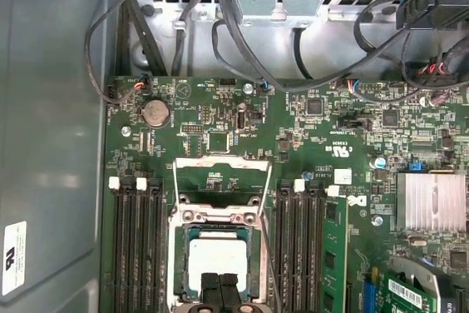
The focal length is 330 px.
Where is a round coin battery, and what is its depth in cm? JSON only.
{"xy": [154, 111], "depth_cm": 25.4}
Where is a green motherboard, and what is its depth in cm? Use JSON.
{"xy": [211, 114], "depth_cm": 25.8}
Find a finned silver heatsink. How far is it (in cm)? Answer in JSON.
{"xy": [433, 201], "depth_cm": 24.0}
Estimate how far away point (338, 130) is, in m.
0.253
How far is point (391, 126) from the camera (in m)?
0.252
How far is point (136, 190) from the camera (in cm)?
25.2
